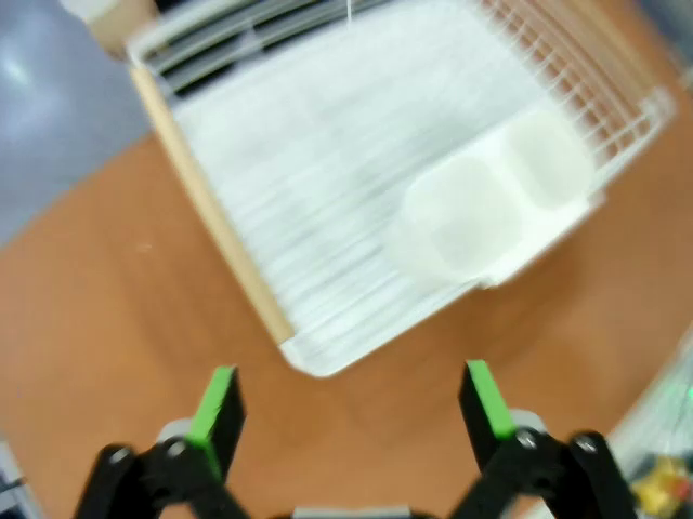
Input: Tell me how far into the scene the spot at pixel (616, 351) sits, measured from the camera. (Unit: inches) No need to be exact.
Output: 16 in.
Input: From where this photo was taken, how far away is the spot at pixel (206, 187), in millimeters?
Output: 247 mm.
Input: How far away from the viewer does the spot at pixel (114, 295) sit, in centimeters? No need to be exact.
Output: 36 cm.
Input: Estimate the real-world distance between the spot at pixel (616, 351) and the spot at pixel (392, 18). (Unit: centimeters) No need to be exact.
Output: 51 cm.
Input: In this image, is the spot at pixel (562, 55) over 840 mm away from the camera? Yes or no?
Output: No.
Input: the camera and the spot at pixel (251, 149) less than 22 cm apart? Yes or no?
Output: No.
